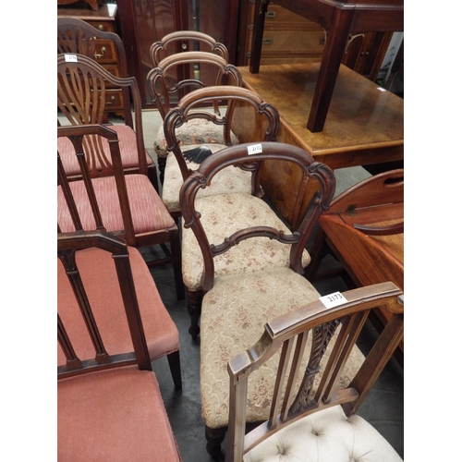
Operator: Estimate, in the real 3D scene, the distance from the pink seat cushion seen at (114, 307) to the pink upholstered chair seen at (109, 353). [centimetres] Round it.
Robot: approx. 13 cm
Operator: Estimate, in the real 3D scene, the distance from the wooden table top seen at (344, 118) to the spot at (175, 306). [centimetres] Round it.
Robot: approx. 104 cm
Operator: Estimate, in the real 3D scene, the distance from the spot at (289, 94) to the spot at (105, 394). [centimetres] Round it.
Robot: approx. 144 cm
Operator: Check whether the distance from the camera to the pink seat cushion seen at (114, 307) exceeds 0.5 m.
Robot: yes
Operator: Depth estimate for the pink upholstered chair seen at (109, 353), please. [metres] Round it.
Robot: approx. 0.99 m
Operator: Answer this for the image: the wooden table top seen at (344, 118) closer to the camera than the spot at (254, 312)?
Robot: no
